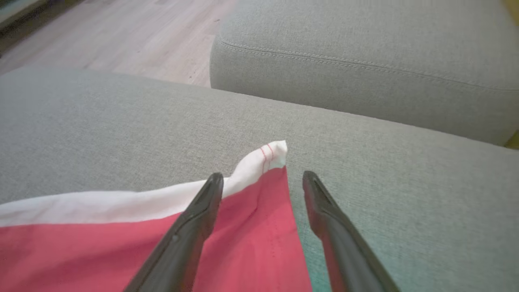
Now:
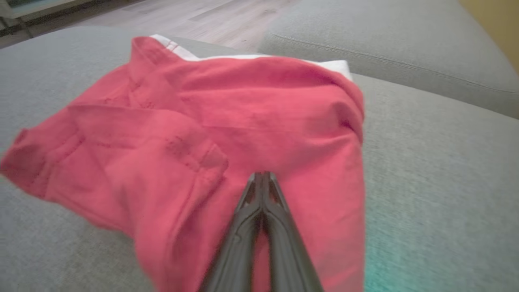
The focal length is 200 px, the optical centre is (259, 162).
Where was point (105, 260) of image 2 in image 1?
out of view
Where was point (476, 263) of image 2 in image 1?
out of view
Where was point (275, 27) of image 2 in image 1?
[226, 30]
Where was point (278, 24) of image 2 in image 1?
[229, 25]
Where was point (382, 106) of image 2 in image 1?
hidden
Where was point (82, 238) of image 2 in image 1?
out of view
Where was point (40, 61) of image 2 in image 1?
out of view
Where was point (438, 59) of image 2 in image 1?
[424, 56]
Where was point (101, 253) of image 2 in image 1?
out of view
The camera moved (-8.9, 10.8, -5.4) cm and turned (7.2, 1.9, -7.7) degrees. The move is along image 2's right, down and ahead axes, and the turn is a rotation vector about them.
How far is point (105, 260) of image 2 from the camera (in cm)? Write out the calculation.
In image 1: out of view, so can't triangulate
Depth ≈ 10.3 cm
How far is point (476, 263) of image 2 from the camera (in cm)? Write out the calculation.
In image 1: out of view, so can't triangulate
Depth ≈ 9.9 cm
